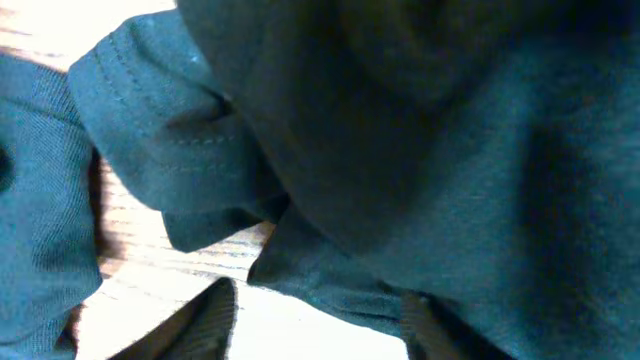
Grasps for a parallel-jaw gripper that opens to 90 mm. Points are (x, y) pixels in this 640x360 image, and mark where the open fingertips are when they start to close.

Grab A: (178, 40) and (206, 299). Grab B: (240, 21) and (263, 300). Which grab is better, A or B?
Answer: A

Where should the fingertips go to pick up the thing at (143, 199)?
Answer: [[182, 86], [188, 254]]

